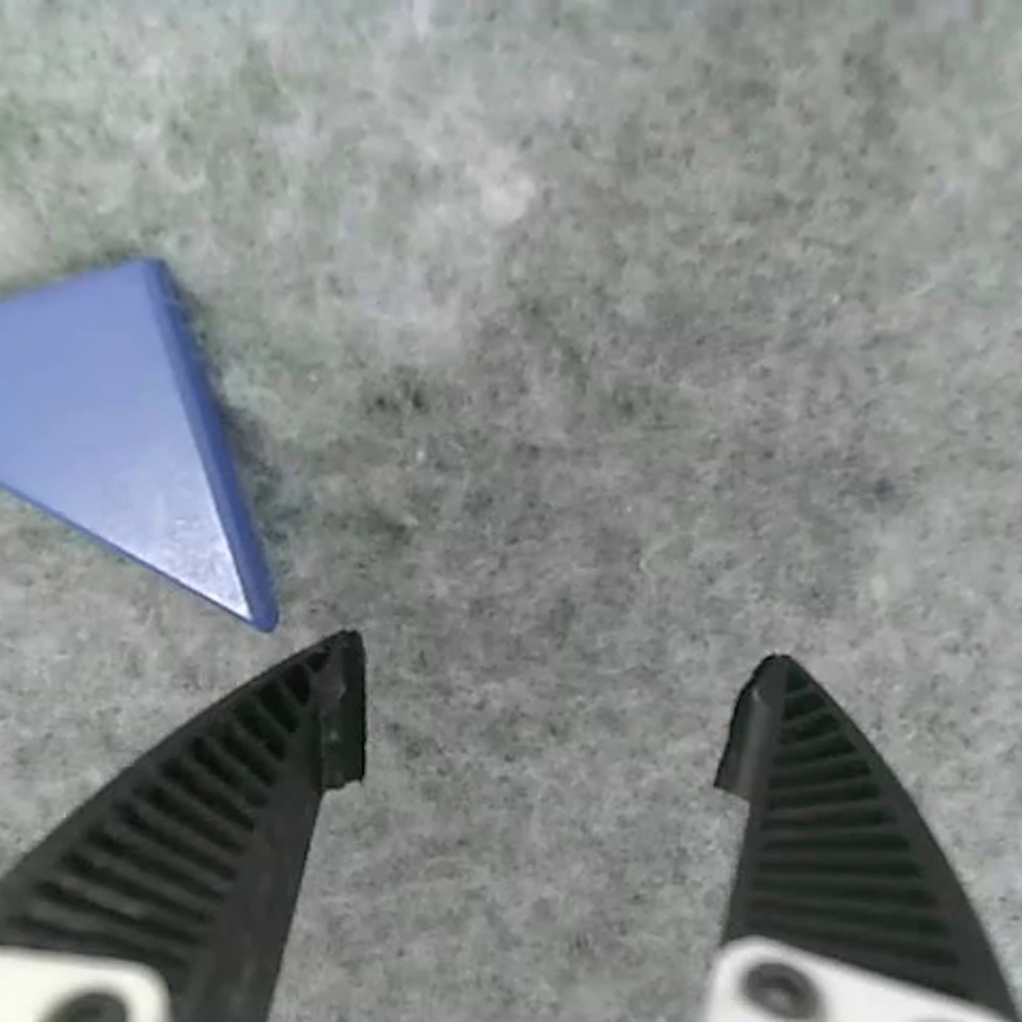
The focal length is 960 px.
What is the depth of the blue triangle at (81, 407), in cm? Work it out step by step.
True size ≈ 3.4 cm
Edge pixels: (31, 501), (159, 265)
Size in pixels = √((159 − 31)² + (501 − 265)²) = 268 px
Depth = focal length × true size ÷ size in pixels = 960 × 3.4 ÷ 268 = 12.2 cm
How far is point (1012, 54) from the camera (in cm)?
12.6
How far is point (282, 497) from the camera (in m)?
0.131
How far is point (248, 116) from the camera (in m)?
0.124
